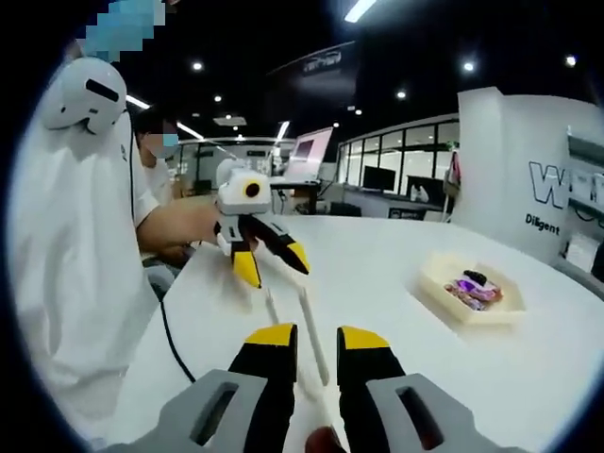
Input: I need the actual distance from pixel column 413, row 237 to pixel column 278, row 138, not the on-screen one. I need it in cm. Round it. Just the number.
Output: 516
Input: Which one is more distant from the lens: pixel column 454, row 347 or pixel column 278, row 138?
Output: pixel column 278, row 138
Input: Can you tell if pixel column 413, row 237 is more than 100 centimeters away from the camera?
Output: no
Input: Determine the additional camera distance of pixel column 461, row 142 over pixel column 270, row 195. I need it in cm. Round it. Just the number.
Output: 174
Input: Where along the depth axis is pixel column 216, row 337, counting from the camera (cm)? Round it. Just the number.
Output: 16
Input: what depth is pixel column 187, row 146 at
I need it in cm. Round it. Just the number.
Output: 434
